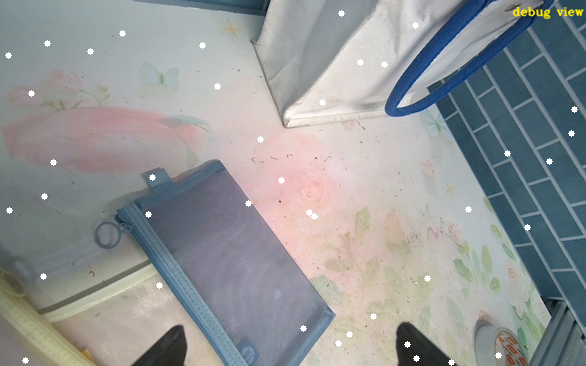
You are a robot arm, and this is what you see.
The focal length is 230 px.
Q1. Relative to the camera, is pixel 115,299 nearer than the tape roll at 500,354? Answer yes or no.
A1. Yes

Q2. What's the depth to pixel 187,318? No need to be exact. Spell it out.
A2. Twenty-two centimetres

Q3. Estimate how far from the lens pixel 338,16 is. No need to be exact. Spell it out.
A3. Twenty-six centimetres

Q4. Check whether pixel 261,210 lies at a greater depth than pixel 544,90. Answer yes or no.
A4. No

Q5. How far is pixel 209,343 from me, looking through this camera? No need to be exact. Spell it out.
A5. Twenty-two centimetres

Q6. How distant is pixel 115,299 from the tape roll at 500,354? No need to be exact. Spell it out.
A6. Fifty-six centimetres

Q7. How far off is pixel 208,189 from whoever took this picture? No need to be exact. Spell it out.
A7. Twenty-seven centimetres

